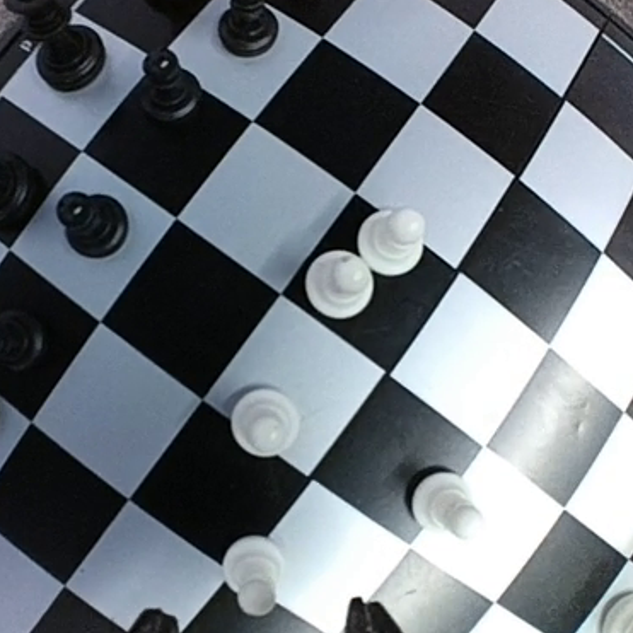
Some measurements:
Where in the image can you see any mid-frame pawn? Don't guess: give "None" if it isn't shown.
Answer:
(265,418)
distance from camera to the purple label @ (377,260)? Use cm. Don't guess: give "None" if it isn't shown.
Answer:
None
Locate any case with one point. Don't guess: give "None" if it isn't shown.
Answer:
None
